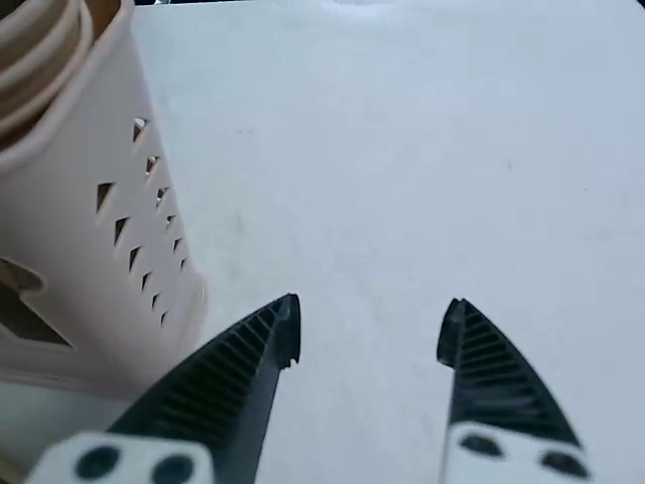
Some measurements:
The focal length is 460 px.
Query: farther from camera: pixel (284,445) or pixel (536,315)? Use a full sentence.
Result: Comparing how far pixel (284,445) and pixel (536,315) are from the camera, the farther is pixel (536,315).
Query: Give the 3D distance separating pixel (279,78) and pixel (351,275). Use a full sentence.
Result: A straight line from pixel (279,78) to pixel (351,275) would be 17.8 centimetres long.
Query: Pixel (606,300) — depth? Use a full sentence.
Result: The distance between the camera and pixel (606,300) comes out to 25.5 centimetres.
